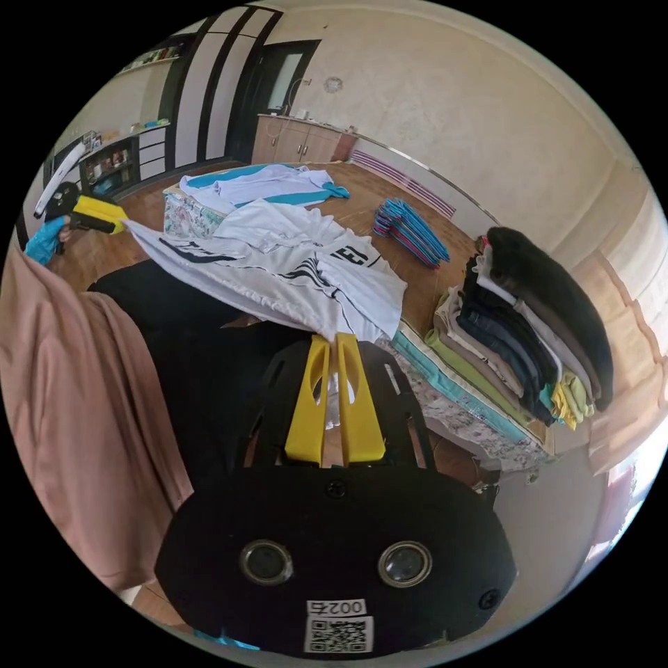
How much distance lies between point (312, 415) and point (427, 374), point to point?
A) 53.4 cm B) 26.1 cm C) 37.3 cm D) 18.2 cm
A
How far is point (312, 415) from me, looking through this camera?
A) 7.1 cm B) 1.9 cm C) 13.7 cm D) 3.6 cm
A
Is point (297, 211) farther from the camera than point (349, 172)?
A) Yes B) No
B
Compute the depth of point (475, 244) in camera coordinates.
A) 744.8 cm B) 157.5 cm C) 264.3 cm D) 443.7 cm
B
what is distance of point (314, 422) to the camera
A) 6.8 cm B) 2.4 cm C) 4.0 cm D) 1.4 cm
A
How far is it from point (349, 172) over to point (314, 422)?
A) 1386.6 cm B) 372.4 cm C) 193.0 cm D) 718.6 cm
C
